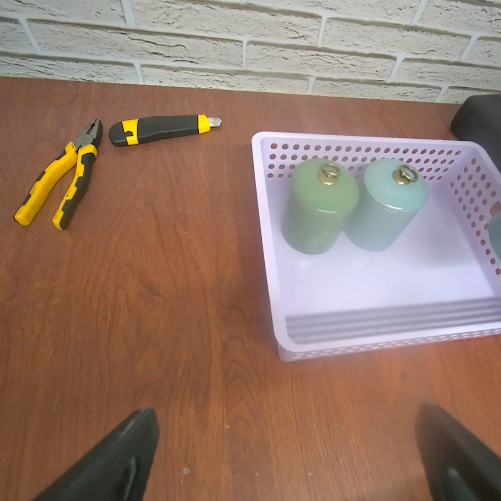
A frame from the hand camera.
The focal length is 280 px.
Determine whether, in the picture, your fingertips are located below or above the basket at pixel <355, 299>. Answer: below
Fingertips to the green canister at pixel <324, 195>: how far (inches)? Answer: ~9.6 in
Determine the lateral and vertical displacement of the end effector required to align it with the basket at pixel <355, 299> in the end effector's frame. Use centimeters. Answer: right by 8.2 cm; down by 11.6 cm
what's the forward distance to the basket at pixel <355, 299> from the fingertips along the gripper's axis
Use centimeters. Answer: ~22.8 cm
